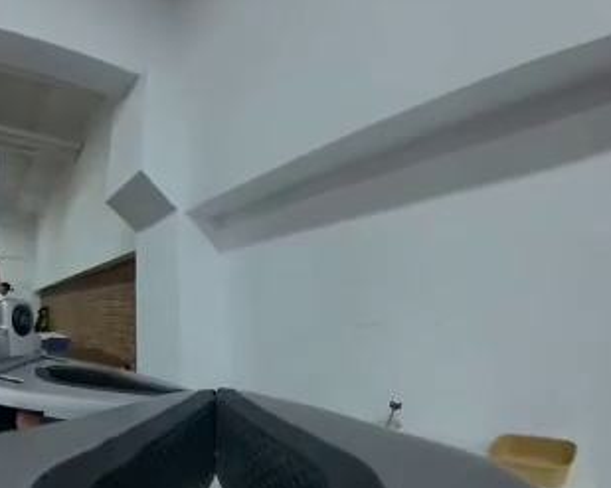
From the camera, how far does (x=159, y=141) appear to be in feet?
3.427

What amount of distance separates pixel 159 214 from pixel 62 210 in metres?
2.962

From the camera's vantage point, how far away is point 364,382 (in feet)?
2.536

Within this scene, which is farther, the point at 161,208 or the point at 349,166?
the point at 161,208

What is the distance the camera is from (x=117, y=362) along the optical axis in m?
1.736

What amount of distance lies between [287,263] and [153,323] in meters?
0.637

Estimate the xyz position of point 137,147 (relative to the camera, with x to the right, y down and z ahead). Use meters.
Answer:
(-0.645, -0.394, 1.016)

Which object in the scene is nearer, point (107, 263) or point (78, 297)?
point (107, 263)

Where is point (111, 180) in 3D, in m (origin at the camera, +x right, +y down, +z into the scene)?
(-0.879, -0.303, 1.165)

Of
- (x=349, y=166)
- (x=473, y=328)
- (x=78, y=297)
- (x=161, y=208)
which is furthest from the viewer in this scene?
(x=78, y=297)

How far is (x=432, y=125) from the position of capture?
69.7cm

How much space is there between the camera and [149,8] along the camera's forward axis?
120.6 centimetres

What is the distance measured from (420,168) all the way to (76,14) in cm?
153.9

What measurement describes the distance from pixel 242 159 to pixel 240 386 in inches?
31.85

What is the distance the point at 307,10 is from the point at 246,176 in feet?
1.835

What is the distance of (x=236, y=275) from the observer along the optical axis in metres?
1.107

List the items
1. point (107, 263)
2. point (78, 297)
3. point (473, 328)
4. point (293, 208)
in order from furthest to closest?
point (78, 297) → point (107, 263) → point (293, 208) → point (473, 328)

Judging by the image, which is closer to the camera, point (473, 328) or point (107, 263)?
point (473, 328)

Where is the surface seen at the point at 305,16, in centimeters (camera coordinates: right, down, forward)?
(3.6, -69.1, 80.4)

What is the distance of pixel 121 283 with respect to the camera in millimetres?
1864

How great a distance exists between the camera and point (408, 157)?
77.6cm

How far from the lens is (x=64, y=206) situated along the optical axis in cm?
281.9

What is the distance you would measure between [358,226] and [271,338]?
18.21 inches
